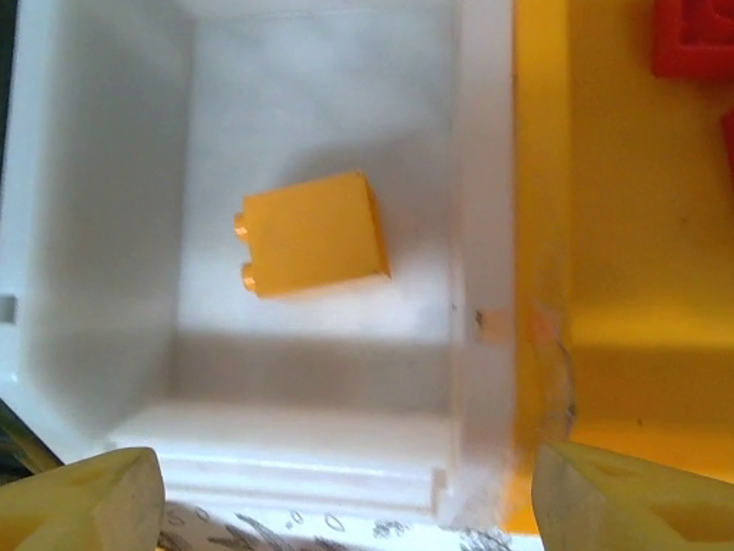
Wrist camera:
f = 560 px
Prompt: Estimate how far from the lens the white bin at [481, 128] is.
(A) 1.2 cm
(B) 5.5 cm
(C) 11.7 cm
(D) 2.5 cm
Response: C

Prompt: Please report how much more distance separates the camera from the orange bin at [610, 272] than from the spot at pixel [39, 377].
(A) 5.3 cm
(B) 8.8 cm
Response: A

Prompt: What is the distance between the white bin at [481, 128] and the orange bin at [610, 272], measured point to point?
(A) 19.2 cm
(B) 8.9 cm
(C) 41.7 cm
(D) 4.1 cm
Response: B

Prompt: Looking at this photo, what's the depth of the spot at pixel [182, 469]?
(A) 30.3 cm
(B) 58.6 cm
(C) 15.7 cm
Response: C

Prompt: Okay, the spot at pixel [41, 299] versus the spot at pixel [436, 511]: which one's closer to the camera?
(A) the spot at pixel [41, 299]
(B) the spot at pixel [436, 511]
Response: A

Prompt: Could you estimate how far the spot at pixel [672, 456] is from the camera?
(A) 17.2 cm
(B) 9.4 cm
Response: A

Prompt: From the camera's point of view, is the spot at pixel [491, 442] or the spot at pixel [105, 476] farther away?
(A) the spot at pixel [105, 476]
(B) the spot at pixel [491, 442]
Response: B

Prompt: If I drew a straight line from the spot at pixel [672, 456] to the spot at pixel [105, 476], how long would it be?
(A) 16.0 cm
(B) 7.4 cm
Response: A

